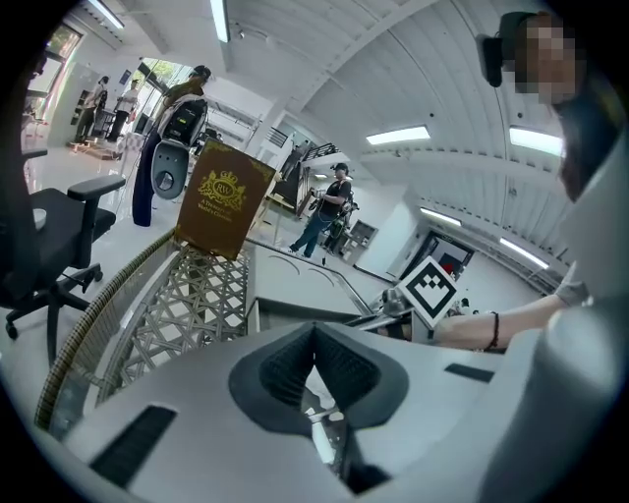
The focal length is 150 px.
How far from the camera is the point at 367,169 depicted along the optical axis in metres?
3.642

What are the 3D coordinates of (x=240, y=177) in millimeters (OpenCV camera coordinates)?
(-142, -143, 254)

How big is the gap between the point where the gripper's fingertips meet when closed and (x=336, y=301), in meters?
0.220

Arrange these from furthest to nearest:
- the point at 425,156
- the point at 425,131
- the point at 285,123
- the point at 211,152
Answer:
1. the point at 285,123
2. the point at 425,156
3. the point at 425,131
4. the point at 211,152

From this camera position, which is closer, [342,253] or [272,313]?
[272,313]

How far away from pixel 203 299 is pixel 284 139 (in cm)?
887.7

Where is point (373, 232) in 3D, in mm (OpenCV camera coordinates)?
(1684, -507, 3926)

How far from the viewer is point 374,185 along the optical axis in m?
4.235

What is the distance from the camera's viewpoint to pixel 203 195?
24.6cm

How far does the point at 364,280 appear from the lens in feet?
11.732

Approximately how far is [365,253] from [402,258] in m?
1.741

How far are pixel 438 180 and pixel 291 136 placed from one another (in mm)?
7375

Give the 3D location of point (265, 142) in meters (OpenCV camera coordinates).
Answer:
(-2.445, -5.556, 6.449)

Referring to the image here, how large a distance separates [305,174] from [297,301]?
668.7 cm

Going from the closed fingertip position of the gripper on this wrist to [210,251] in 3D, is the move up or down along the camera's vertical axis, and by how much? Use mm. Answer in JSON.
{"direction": "up", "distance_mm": 50}

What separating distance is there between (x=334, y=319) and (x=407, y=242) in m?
5.064

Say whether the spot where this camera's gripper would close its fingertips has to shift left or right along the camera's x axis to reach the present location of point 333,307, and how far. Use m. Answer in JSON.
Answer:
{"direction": "right", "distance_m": 0.033}

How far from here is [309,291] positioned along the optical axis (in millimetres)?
294

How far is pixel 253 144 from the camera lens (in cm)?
261.6

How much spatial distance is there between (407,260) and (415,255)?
378 millimetres

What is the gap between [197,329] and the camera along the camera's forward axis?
6.01 inches

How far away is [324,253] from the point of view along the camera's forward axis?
12.388ft

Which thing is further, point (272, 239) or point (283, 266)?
point (272, 239)

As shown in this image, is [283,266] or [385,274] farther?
[385,274]

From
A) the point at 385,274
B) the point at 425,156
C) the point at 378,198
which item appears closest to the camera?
the point at 425,156

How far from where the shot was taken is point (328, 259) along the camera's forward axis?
11.571 ft

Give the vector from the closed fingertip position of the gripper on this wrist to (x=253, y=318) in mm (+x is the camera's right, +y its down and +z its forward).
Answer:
(-93, 43, 79)
